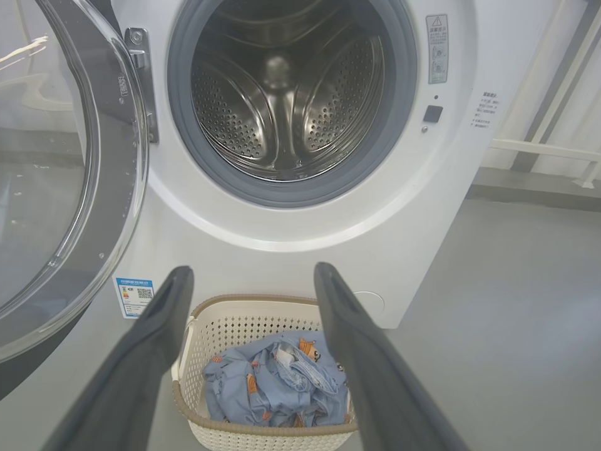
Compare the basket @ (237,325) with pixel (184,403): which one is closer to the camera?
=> Pretty sure it's pixel (184,403).
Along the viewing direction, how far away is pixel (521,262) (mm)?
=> Its depth is about 1050 millimeters.
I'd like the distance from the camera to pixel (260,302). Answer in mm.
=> Estimated at 549 millimeters.
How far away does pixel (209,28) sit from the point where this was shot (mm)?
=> Somewhere near 354 millimeters.
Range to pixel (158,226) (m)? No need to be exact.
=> It's 0.47 meters away.
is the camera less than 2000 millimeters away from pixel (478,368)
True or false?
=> True
